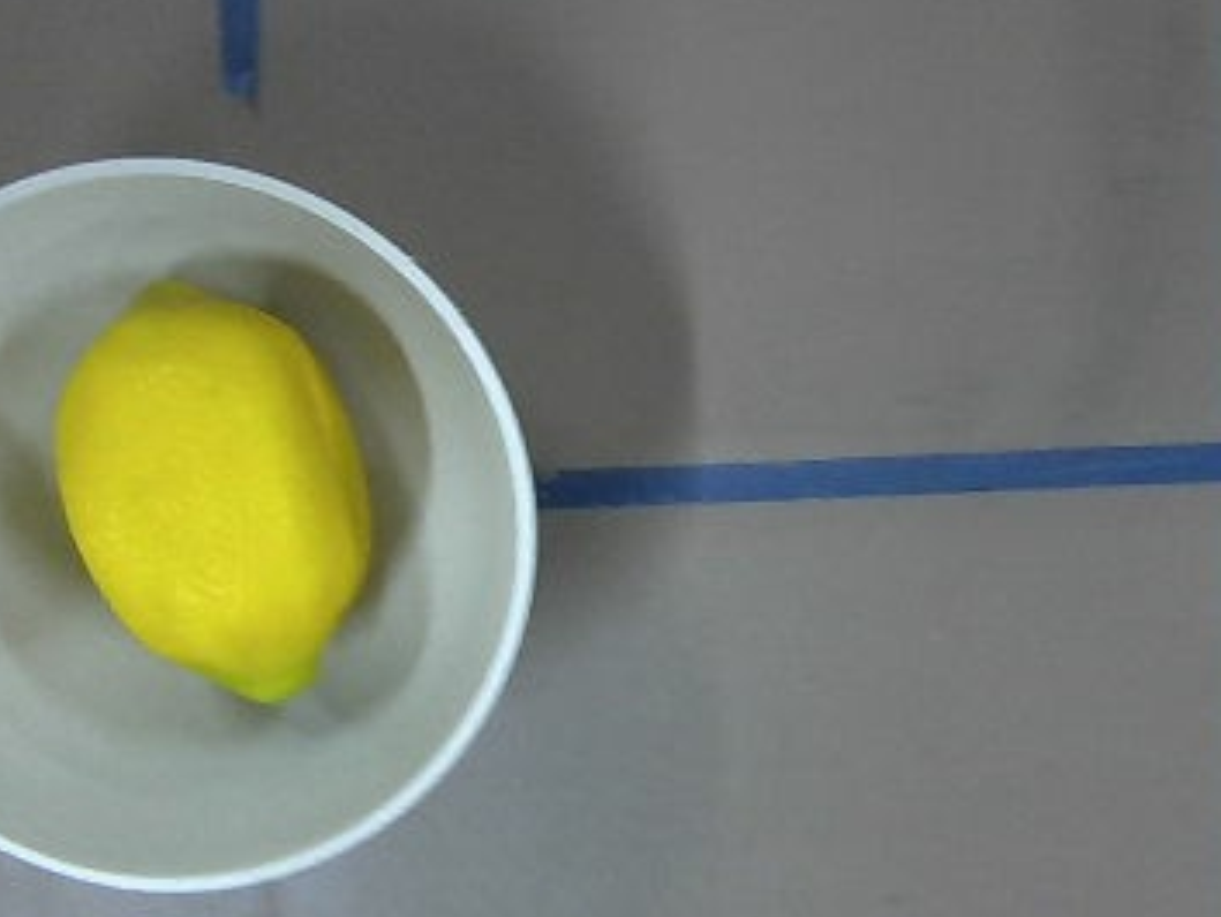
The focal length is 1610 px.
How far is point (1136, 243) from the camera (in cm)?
38.9
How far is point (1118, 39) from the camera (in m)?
0.383
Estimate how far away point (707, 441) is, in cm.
39.6
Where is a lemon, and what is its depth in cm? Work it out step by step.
Position in the image: (212, 493)
Opposite edges: (59, 406), (368, 561)
Apparent size = sqrt((368 - 59)**2 + (561 - 406)**2) = 346 px
True size ~ 7.3 cm
Depth = focal length * true size / apparent size = 1610 * 7.3 / 346 = 34.0 cm
